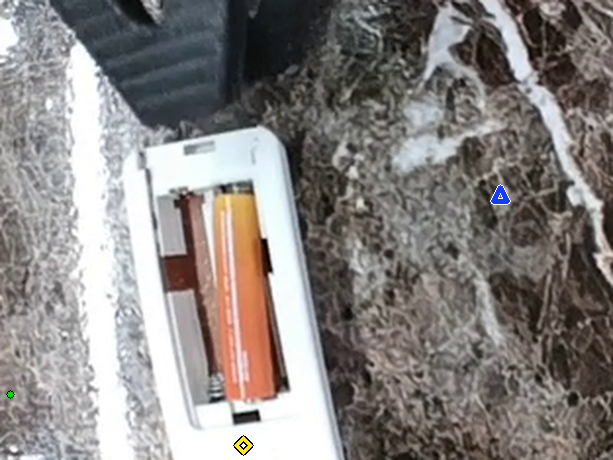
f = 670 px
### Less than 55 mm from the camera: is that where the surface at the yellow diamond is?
No.

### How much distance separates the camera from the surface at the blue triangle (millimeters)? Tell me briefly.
156 mm.

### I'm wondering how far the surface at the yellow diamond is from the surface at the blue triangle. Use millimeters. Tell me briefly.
It comes to 83 mm.

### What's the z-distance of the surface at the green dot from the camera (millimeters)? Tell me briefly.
The depth is 162 mm.

